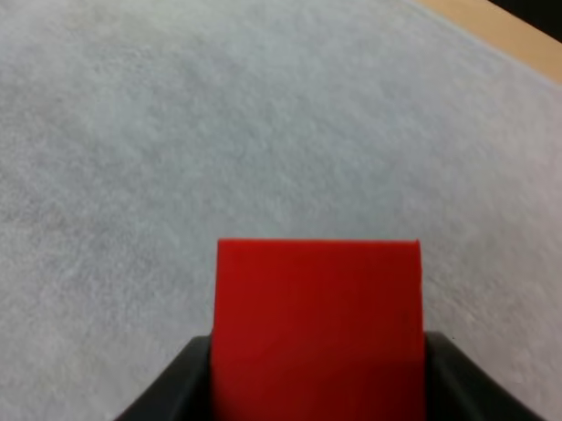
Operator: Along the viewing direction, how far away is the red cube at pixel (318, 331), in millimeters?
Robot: about 100 millimeters
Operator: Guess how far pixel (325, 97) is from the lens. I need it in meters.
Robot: about 0.422 meters
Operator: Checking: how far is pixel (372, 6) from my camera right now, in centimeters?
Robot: about 46.1 centimeters
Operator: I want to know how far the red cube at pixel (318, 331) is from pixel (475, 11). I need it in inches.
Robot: about 17.1 inches
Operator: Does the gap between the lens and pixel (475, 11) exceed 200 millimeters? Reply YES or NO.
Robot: YES
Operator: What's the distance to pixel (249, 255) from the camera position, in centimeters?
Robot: about 10.4 centimeters
